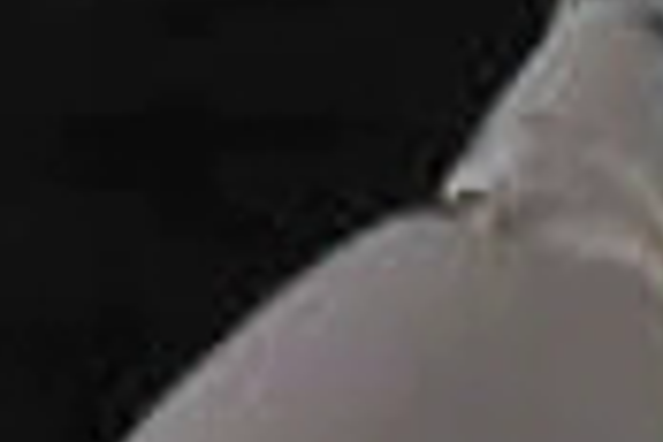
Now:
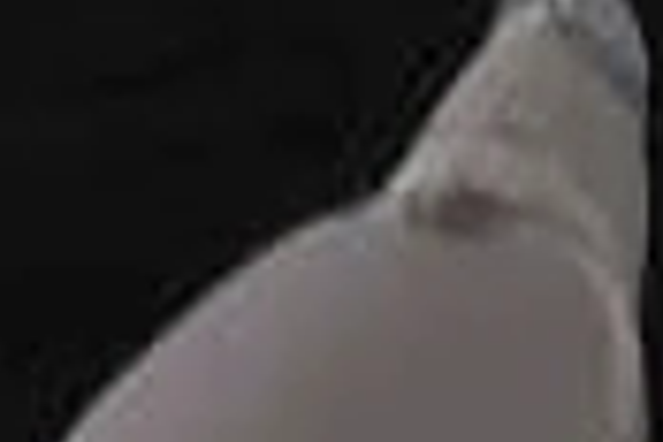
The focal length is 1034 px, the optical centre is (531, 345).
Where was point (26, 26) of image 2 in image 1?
out of view
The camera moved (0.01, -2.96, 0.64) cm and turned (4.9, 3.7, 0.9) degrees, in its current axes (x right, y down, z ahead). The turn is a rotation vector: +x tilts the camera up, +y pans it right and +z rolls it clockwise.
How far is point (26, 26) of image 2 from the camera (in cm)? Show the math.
Match in image 1: out of view, so can't triangulate
Depth: about 97.6 cm
